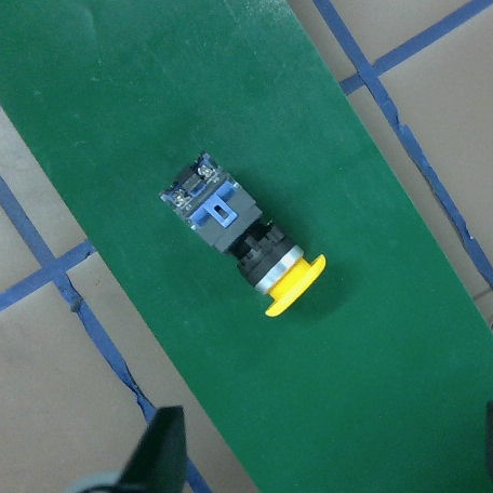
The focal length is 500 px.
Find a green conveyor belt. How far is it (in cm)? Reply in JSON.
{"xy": [356, 391], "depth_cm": 25.8}
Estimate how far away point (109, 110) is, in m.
0.246
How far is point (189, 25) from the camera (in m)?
0.249
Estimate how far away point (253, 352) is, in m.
0.252
